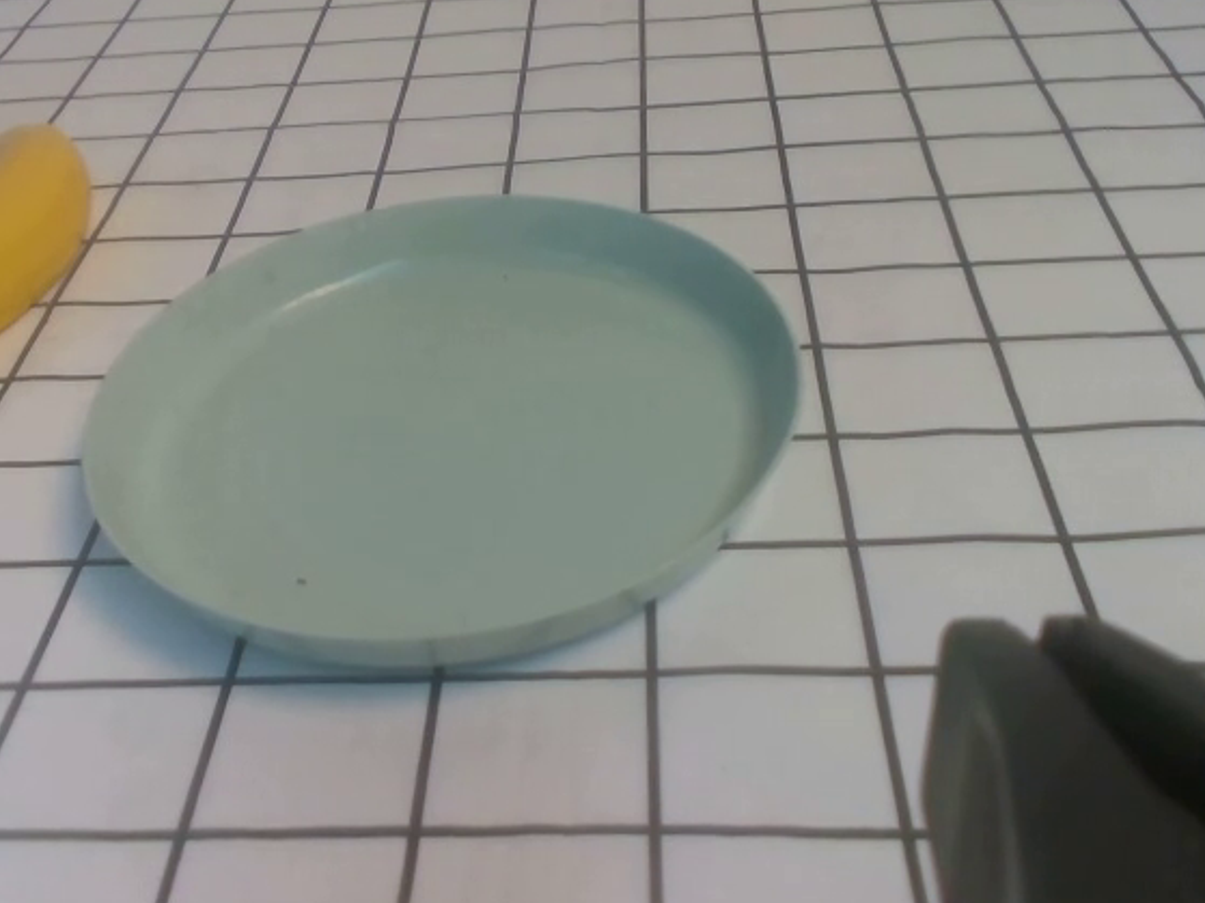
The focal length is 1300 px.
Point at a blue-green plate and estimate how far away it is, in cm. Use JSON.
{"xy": [436, 434], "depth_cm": 36.0}
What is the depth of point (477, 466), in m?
0.348
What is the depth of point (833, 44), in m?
0.530
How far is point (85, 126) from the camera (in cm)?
53.1
